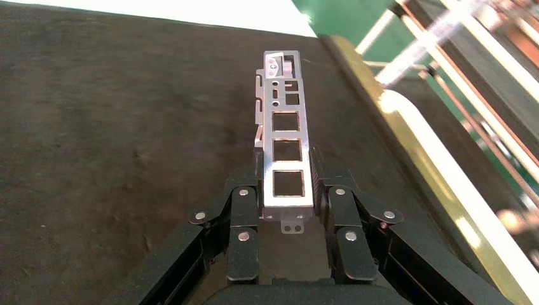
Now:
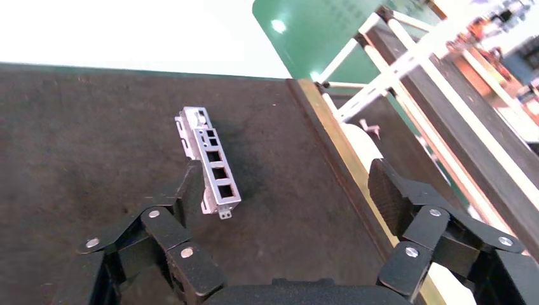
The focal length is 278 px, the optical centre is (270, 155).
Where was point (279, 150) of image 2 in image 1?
[313, 107]
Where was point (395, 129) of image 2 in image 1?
[436, 113]
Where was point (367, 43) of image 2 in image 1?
[405, 13]
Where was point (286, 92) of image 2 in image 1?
[318, 47]
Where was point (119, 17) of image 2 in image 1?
out of view
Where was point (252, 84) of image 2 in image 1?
[281, 38]
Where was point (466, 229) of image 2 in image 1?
on the gripper
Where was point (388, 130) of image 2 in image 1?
[428, 114]
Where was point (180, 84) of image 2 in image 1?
[201, 32]
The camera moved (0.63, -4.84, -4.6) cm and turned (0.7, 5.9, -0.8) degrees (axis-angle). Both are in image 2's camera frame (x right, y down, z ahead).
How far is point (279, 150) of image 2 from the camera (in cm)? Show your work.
Same point in image 1: (313, 107)
Lens distortion: small
With the camera's turn undone = (313, 107) rotated by (-0.7, -5.9, 0.8) degrees = (285, 111)
Shift in y = 111 - 150 = -39 px
Pixels from centre = 111 - 155 = -44 px
Depth = (focal length * move down - pixels from centre * move ahead) / shift = (278 * (-4.84) - (-44) * (-4.6)) / (-39) = (-1345.52 - 202.4) / (-39) = -1547.92 / (-39) = 39.7 cm
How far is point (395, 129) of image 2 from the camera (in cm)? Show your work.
Same point in image 1: (436, 113)
Lens distortion: small
With the camera's turn undone = (436, 113) rotated by (-0.7, -5.9, 0.8) degrees = (400, 121)
Shift in y = 121 - 129 = -8 px, too small to triangulate
Estimated depth: about 152.3 cm
